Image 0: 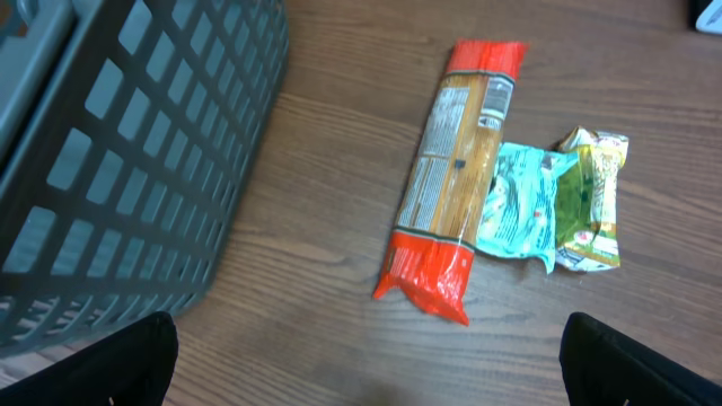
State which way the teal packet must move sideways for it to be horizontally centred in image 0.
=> left
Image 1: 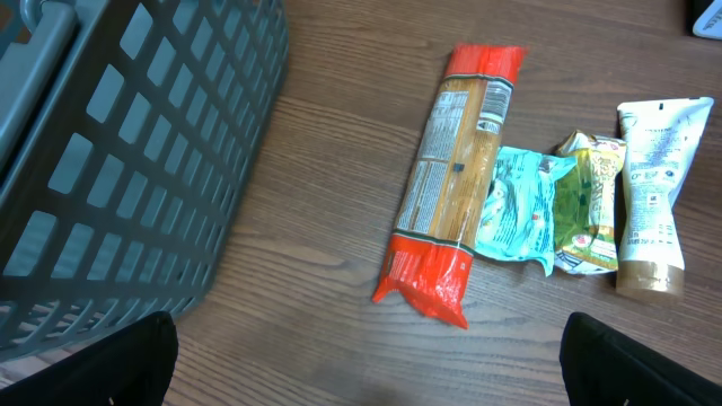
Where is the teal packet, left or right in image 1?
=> right
